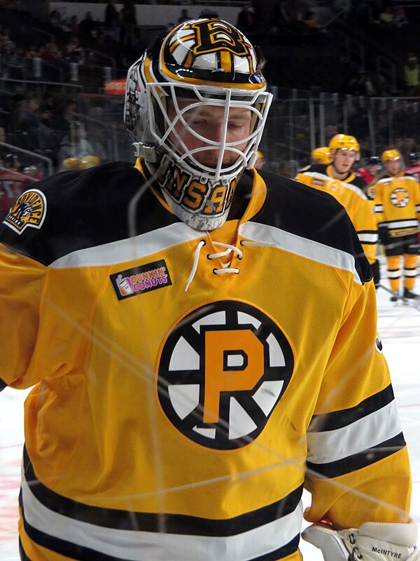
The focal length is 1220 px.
(1) Does the providence bruins logo near (223, 373) have a width larger than 0.2 m? (Y/N)
Solution: Y
(2) Does the white helmet near (183, 97) have a width larger than 0.5 m? (Y/N)
Solution: N
(3) How long is the white stripe on jersey near (130, 247) physically? [metres] Leave out the unit.
Solution: 0.28
(4) What's the camera depth reading for the white stripe on jersey near (130, 247)? [metres] Leave out the unit.
Solution: 2.14
(5) Work out how long the white helmet near (183, 97) is. [metres] Leave out the unit.
Solution: 0.37
